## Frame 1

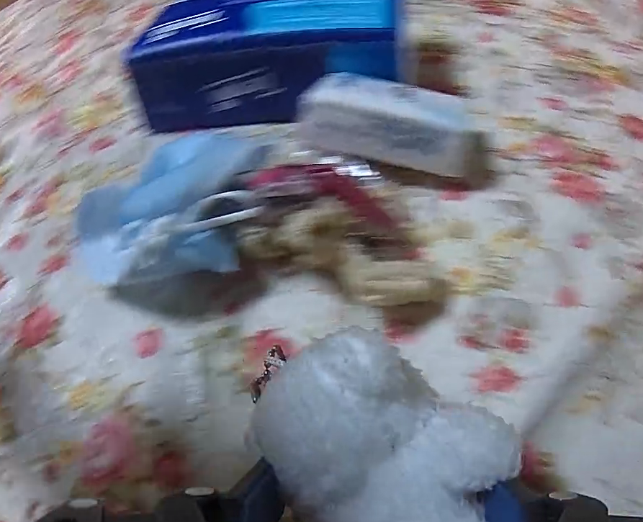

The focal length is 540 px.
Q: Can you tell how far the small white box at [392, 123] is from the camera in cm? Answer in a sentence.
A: The camera sees the small white box at [392, 123] at a depth of 22.5 cm.
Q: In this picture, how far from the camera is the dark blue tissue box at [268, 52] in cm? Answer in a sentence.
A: The distance between the lens and the dark blue tissue box at [268, 52] is 26.2 cm.
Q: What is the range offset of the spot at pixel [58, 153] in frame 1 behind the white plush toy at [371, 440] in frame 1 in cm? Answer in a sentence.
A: The difference in camera distance, the spot at pixel [58, 153] in frame 1 minus the white plush toy at [371, 440] in frame 1, is 19.2 cm.
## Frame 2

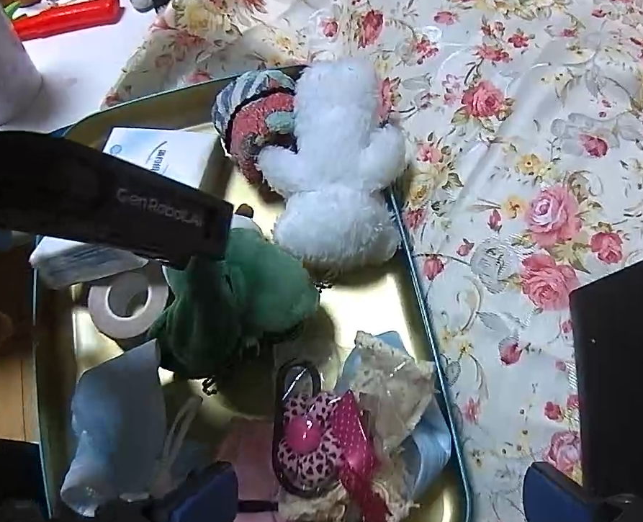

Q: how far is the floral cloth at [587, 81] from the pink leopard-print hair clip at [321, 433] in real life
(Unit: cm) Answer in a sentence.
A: Measured in 3D, the distance from the pink leopard-print hair clip at [321, 433] to the floral cloth at [587, 81] is 22.1 cm.
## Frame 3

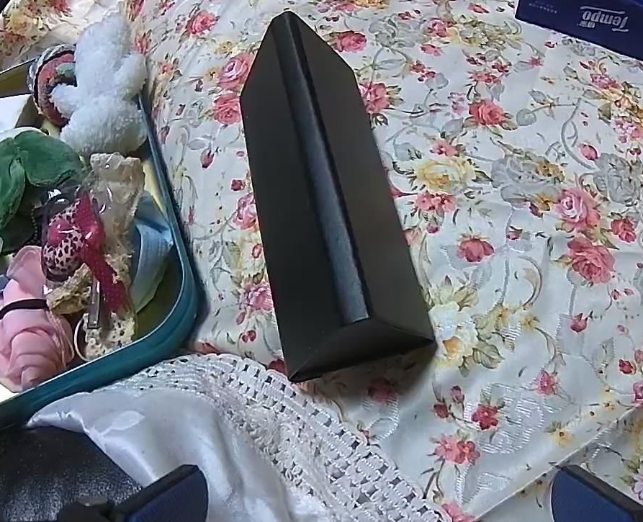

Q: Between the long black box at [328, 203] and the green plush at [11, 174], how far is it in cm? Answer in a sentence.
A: From the green plush at [11, 174] to the long black box at [328, 203] it is 22.2 cm.
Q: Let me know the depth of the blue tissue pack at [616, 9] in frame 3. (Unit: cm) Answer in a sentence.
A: The distance between the camera and the blue tissue pack at [616, 9] in frame 3 comes out to 32.6 cm.
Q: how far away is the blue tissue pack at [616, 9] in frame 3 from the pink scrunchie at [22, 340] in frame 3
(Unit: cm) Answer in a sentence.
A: distance from the pink scrunchie at [22, 340] in frame 3 to the blue tissue pack at [616, 9] in frame 3 is roughly 43.9 cm
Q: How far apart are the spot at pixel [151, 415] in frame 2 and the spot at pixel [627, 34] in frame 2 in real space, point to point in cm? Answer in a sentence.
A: In the real scene, the spot at pixel [151, 415] in frame 2 and the spot at pixel [627, 34] in frame 2 are separated by 32.7 cm, point to point.
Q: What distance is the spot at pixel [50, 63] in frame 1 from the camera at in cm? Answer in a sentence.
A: From the lens, the spot at pixel [50, 63] in frame 1 is about 37.6 cm away.
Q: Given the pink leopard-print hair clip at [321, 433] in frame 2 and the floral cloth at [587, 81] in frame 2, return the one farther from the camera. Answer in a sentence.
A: Checking the pink leopard-print hair clip at [321, 433] in frame 2 against the floral cloth at [587, 81] in frame 2, the farther from the camera turns out to be the floral cloth.
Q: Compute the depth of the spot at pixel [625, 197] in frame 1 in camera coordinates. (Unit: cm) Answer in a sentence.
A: Relative to the camera, the spot at pixel [625, 197] in frame 1 sits at a depth of 23.2 cm.
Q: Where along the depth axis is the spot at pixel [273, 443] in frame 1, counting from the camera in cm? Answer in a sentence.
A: The distance from the camera to the spot at pixel [273, 443] in frame 1 is 12.6 cm.
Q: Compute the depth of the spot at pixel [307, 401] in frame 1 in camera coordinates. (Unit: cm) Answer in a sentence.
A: The estimated depth of the spot at pixel [307, 401] in frame 1 from the camera is 12.3 cm.
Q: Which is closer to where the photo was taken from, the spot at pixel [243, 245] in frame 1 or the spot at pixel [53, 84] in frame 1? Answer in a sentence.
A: Between the spot at pixel [243, 245] in frame 1 and the spot at pixel [53, 84] in frame 1, the one that comes first in depth is the spot at pixel [243, 245] in frame 1.
